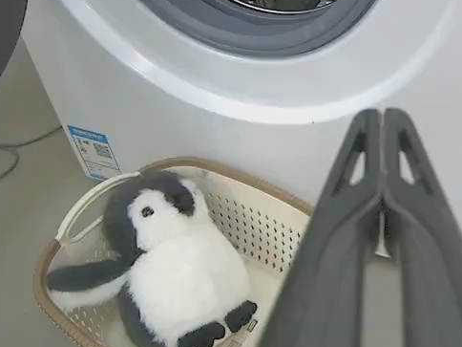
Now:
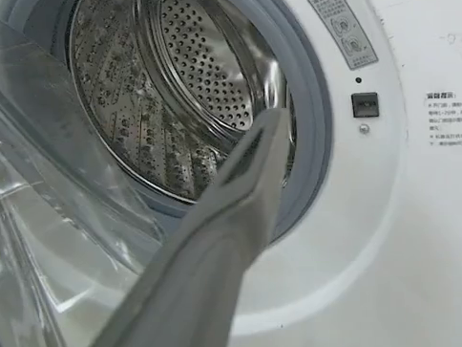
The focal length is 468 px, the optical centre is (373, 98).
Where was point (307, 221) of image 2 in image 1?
[353, 35]
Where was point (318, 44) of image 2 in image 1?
out of view
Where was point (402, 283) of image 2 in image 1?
[429, 106]
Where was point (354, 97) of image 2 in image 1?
out of view
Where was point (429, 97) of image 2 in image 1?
out of view
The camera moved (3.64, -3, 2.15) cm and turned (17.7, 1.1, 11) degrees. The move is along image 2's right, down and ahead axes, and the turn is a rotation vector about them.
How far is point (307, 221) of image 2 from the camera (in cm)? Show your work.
In image 1: (353, 35)
Lens distortion: small
Corrected for the turn = (353, 35) rotated by (-17.7, -1.1, -11) degrees = (346, 186)
Shift in x = 346 - 307 = 39 px
Pixels from centre = 346 - 373 = -27 px
Depth = (focal length * move right - pixels from centre * move ahead) / shift = (468 * 3.64 - (-27) * 2.15) / 39 = (1703.52 - (-58.05)) / 39 = 1761.57 / 39 = 45.2 cm
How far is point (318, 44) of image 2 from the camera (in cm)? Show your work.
In image 1: out of view, so can't triangulate
Estimated depth ~ 38.7 cm
